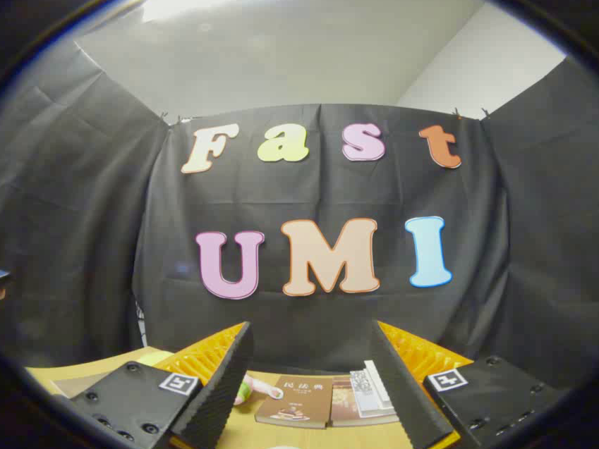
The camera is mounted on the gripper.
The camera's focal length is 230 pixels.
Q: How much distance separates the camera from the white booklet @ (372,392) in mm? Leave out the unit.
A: 401
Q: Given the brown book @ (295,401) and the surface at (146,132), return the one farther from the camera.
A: surface at (146,132)
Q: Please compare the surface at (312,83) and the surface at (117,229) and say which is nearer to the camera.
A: surface at (117,229)
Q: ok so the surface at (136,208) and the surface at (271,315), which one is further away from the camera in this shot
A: surface at (136,208)
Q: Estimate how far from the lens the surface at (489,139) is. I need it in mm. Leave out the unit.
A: 899
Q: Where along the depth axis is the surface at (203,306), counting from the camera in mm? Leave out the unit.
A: 871
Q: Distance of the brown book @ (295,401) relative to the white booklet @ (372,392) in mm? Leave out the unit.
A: 198
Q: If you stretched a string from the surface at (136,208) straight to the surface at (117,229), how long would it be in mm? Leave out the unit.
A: 178
